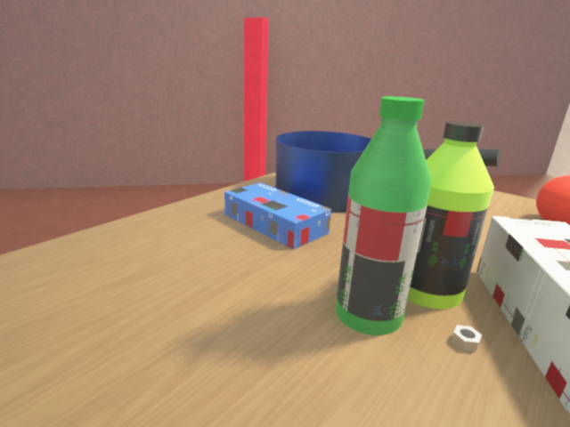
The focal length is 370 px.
At what distance from the camera does the bottle @ (451,218) appear, in m? Number only. -> 0.314
what depth is the nut @ (469,339) at
(in m) Number only. -> 0.297
Compute the depth of the box @ (278,214) in camera coordinates. (in m) Number only. -> 0.452
